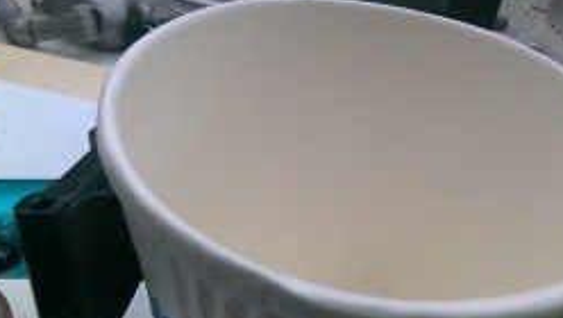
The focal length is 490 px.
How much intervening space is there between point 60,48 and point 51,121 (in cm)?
157.3

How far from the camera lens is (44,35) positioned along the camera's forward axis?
1874mm

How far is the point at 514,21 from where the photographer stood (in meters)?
2.90

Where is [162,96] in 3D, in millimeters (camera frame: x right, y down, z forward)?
(-21, -11, 86)

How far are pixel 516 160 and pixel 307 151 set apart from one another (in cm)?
4.9

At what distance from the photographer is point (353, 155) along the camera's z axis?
0.12 metres

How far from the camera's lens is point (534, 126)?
89 mm

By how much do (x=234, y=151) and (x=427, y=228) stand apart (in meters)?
0.05

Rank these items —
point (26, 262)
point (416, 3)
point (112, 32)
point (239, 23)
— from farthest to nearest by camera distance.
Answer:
point (112, 32) → point (416, 3) → point (239, 23) → point (26, 262)

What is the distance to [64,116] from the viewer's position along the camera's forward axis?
488mm

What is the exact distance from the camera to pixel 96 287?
7.9 centimetres

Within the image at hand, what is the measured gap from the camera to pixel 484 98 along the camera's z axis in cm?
9.8

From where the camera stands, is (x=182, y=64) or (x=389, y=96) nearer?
(x=182, y=64)

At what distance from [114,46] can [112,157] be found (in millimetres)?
2051

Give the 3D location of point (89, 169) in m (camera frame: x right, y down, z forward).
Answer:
(-0.031, 0.002, 0.083)

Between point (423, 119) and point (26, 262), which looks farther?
point (423, 119)

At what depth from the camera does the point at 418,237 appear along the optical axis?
119 mm

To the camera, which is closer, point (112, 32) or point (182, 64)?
point (182, 64)

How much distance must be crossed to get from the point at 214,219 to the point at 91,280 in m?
0.03

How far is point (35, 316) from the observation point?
0.30 m

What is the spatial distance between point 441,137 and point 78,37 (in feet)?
6.56

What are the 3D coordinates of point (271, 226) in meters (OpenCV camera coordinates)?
(-0.002, 0.017, 0.125)

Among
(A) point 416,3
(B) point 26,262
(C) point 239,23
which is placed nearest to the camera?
(B) point 26,262
